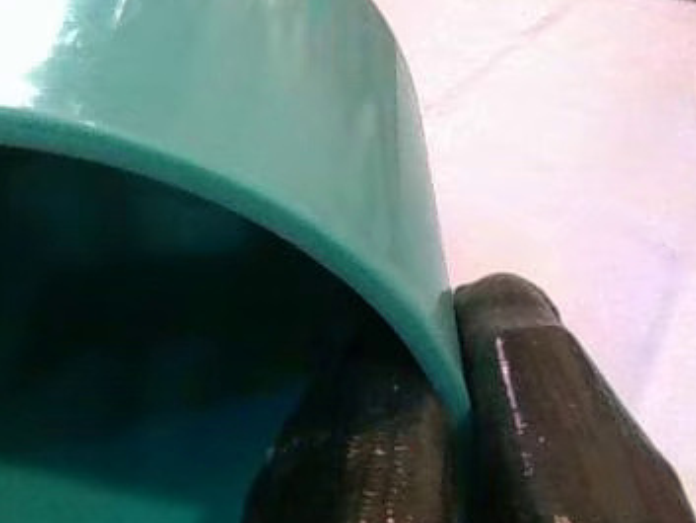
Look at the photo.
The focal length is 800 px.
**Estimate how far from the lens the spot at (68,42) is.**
about 7.3 centimeters

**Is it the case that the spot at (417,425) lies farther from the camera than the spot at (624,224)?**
no

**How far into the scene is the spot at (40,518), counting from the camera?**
about 11.0 centimeters

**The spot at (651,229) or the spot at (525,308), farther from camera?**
the spot at (651,229)

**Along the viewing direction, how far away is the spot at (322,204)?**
about 6.5 centimeters

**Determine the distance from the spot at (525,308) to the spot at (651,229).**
about 20.6 centimeters

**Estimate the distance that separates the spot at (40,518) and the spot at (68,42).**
about 6.7 centimeters

